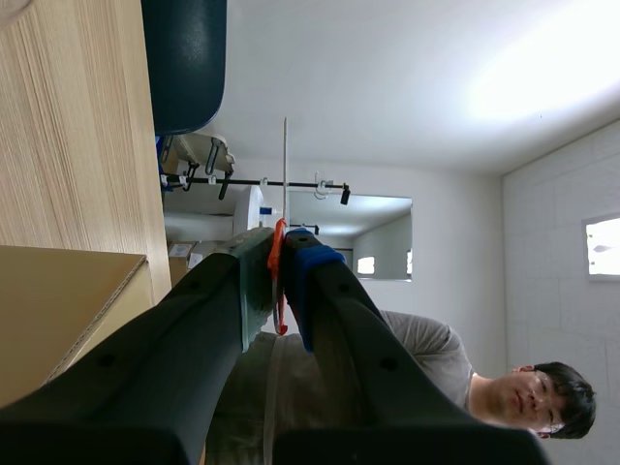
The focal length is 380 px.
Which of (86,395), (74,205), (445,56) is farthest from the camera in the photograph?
(445,56)

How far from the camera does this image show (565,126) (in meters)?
1.897

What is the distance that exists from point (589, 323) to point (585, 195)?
65.4cm

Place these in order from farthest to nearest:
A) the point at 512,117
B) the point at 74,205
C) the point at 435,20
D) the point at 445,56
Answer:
the point at 512,117 → the point at 445,56 → the point at 435,20 → the point at 74,205

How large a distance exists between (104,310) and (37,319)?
23 millimetres

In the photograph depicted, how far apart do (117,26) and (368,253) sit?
2759 mm

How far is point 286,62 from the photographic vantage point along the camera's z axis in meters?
1.486

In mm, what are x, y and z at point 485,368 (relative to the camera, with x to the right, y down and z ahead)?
(1142, 931, 2523)

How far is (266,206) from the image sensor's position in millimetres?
2554

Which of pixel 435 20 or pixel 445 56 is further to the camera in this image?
pixel 445 56

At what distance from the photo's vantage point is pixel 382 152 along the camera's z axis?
2359 millimetres

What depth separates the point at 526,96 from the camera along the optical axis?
1.637 meters

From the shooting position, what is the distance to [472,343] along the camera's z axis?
99.91 inches

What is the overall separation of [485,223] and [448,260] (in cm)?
37.9

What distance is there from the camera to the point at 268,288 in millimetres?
119

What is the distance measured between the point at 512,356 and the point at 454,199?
1.110 m

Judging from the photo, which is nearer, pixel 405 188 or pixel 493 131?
pixel 493 131

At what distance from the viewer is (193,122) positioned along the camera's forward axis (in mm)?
546

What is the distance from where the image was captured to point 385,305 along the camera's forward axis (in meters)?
2.550

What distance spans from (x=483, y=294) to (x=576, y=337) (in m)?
0.664

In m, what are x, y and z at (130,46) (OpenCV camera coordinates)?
(-0.198, -0.195, 0.399)

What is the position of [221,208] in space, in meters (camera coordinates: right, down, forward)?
(-0.622, -0.141, 2.499)

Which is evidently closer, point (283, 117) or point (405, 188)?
point (283, 117)
